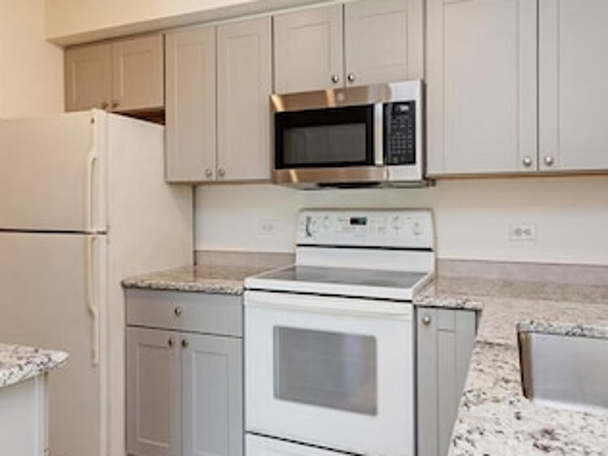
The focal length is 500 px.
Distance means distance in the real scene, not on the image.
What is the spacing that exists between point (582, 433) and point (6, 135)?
2.63 meters

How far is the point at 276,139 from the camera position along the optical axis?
91.0 inches

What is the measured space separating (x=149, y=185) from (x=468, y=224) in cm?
158

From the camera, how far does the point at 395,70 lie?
2.14 metres

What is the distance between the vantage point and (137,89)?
266 cm

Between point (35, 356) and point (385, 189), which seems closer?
point (35, 356)

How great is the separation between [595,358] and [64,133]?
2261 millimetres

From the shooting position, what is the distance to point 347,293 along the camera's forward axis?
1974mm

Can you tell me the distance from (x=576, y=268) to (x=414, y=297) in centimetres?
82

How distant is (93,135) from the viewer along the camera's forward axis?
7.33ft

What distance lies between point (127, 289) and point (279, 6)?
153 cm

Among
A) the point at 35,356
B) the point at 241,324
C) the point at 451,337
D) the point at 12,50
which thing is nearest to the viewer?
the point at 35,356

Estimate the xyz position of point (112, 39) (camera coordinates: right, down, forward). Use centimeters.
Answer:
(-107, -106, 275)

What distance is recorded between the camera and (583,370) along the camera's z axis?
56.0 inches

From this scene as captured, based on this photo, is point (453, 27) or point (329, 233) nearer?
point (453, 27)

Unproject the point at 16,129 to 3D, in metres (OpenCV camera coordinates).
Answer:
(-1.40, -0.49, 2.42)

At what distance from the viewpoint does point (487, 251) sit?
7.65 feet

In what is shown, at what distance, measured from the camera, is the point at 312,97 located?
2.23m

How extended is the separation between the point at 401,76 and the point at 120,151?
4.40 feet

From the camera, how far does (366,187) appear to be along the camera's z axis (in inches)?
98.9

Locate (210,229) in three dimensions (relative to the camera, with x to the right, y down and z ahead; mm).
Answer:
(-540, 0, 2896)

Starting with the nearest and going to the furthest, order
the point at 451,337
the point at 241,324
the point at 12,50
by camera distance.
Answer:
the point at 451,337 < the point at 241,324 < the point at 12,50

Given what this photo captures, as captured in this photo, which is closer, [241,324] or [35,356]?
[35,356]
